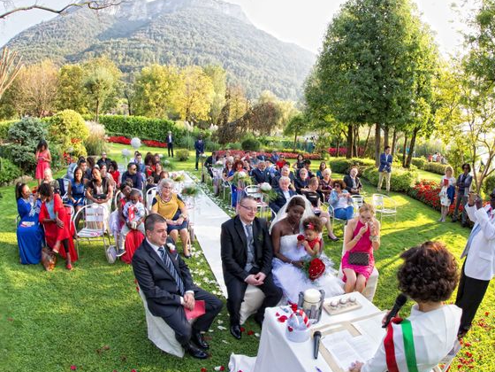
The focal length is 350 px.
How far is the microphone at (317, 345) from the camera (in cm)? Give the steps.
Opposite edges: (317, 330), (317, 358)
Physical span across the line of sight ≈ 23.3 cm
Apparent span = 358 − 330 = 28 px
Depth = focal length × physical span ÷ apparent span = 350 × 23.3 ÷ 28 = 291.2 cm
